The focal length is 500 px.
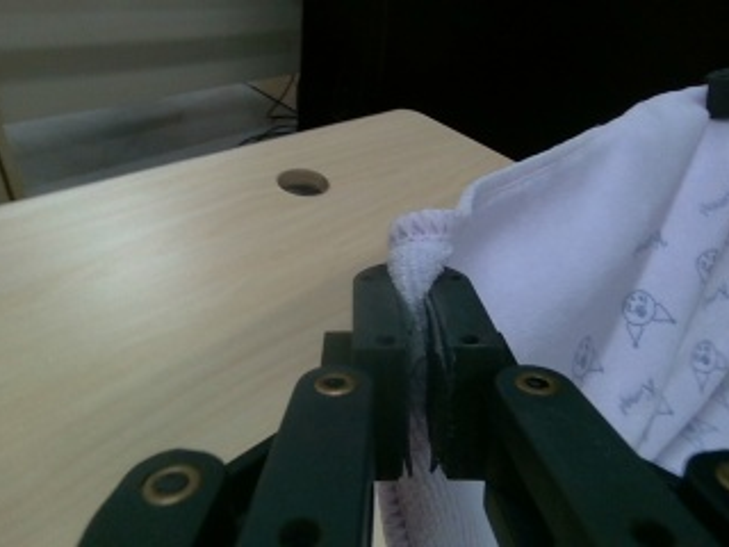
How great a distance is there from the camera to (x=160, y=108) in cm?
191.8

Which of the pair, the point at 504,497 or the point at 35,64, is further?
the point at 35,64

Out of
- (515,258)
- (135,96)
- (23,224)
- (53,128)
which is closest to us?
(515,258)

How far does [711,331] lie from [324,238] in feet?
0.885

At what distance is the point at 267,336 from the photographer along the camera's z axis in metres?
0.315

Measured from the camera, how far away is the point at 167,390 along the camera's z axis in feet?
0.893

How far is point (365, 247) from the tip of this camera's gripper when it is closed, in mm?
292

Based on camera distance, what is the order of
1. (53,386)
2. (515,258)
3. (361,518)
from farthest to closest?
(53,386) → (515,258) → (361,518)

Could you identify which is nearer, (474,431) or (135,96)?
(474,431)

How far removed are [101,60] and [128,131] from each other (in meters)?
0.466

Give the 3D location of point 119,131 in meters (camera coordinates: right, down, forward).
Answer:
(-0.868, -0.504, 1.736)

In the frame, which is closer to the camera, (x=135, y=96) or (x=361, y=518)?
(x=361, y=518)

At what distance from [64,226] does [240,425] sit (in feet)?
0.715

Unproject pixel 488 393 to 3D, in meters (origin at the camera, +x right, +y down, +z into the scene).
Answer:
(0.018, 0.018, 0.073)

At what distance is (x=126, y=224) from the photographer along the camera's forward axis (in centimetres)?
37.6

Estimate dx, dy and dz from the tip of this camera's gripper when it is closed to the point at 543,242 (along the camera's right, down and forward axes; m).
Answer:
(0.058, -0.019, 0.071)

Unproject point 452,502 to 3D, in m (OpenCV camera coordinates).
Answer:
(0.017, 0.045, 0.096)

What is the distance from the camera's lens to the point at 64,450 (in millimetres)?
238

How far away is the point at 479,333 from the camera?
0.264ft

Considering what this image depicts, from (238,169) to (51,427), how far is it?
28.4cm

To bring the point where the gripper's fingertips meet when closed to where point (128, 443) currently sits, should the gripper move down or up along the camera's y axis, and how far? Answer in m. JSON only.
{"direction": "down", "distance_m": 0.078}

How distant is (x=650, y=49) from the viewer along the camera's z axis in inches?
33.06

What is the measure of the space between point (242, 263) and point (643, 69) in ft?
2.733

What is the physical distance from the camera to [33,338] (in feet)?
0.930

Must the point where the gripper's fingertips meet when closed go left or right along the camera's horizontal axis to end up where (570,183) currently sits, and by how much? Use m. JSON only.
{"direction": "right", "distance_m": 0.075}

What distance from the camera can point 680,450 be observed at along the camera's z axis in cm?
28.2

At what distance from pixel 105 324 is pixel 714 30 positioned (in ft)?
3.070
